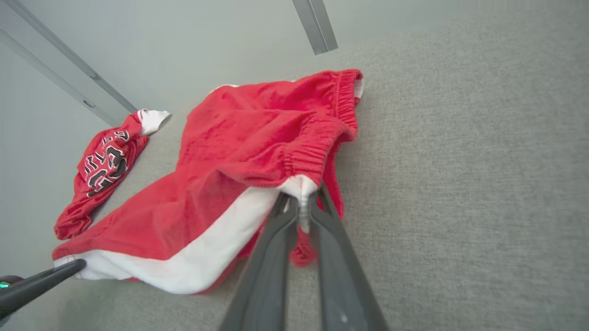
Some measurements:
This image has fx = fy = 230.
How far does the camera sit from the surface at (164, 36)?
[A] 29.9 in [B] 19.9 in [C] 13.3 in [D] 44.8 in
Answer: [A]
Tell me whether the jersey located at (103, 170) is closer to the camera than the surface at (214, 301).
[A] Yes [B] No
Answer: [B]
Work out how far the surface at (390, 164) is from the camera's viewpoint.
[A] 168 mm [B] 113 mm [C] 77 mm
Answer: [A]
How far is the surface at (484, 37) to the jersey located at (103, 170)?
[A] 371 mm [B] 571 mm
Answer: [B]
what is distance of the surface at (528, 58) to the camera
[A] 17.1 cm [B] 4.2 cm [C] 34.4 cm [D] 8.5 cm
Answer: [A]
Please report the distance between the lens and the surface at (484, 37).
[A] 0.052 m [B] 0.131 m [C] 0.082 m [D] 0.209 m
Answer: [D]
